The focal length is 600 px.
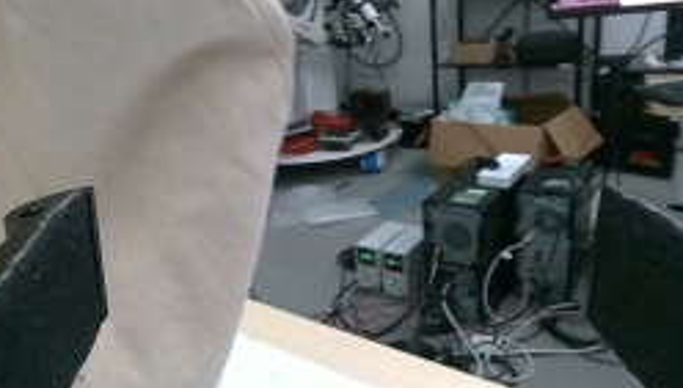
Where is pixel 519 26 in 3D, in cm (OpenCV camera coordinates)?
(91.1, -87.3, 321.2)

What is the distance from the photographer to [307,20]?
286.5 centimetres

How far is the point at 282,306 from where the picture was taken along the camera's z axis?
1898mm

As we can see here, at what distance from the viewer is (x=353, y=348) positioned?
0.541 metres

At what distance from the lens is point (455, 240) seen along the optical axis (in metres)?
1.638

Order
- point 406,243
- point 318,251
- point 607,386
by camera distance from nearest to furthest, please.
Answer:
point 607,386 → point 406,243 → point 318,251

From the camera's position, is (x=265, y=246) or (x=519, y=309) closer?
(x=519, y=309)

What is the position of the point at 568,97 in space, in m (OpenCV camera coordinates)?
(1.042, -0.447, 2.889)

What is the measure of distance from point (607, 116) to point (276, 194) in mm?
1478

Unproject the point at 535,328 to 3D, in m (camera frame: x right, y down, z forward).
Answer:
(0.528, 0.372, 1.705)

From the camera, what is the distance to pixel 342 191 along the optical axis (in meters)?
2.807

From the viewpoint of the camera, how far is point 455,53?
3.131 meters

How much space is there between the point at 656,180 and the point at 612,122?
308 millimetres

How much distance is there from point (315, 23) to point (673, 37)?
167.7 centimetres

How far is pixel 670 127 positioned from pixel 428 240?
140.9 centimetres

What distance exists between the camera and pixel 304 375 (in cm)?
49.2

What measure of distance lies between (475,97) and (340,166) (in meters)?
0.787

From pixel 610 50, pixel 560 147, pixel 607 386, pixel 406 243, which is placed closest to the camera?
pixel 607 386

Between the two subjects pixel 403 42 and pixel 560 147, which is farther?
pixel 403 42

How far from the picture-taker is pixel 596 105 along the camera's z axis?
267.5 cm

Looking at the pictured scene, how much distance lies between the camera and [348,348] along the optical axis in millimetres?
541

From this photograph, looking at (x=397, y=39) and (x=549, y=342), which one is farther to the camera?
(x=397, y=39)

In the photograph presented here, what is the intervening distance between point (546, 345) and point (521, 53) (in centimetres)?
170.6
